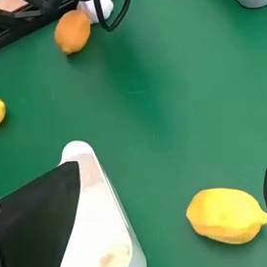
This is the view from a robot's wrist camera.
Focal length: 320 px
- the yellow lemon at (225, 215) camera distance (centimetres): 27.1
- width (the yellow lemon at (225, 215)) (centimetres): 6.5
